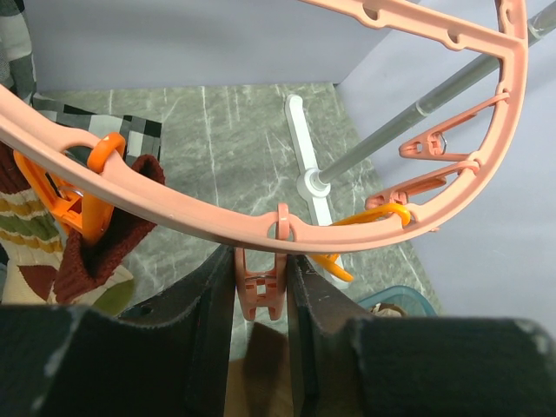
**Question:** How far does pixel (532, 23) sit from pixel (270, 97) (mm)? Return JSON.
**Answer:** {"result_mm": 429}

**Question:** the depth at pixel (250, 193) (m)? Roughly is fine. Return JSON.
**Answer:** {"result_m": 0.56}

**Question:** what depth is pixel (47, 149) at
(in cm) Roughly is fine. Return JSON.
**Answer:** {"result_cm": 9}

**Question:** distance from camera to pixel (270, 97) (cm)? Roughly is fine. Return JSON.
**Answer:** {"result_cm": 66}

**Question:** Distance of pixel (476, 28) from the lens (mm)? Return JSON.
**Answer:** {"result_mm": 193}

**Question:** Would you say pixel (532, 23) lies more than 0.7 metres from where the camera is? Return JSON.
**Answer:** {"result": false}

